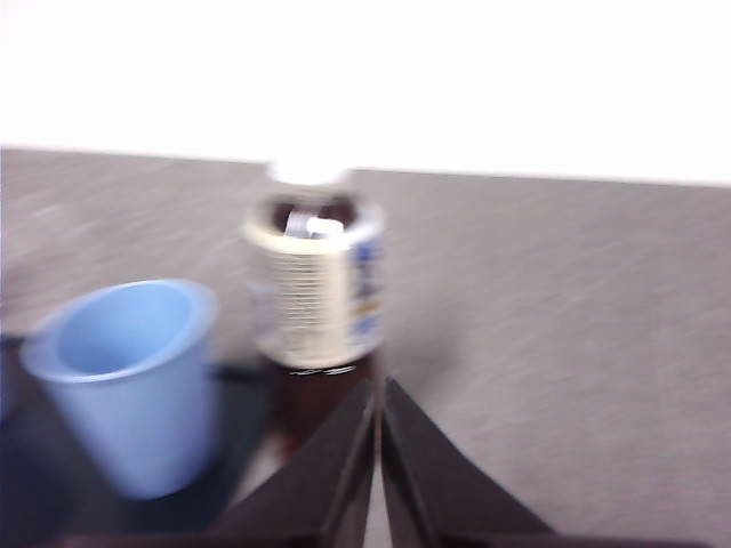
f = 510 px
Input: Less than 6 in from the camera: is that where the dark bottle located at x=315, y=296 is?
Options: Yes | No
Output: No
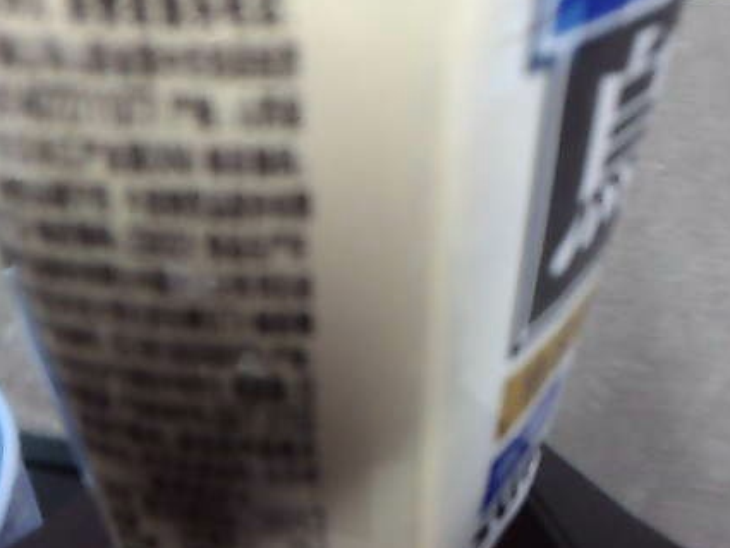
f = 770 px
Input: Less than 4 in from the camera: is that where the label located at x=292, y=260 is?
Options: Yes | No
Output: Yes
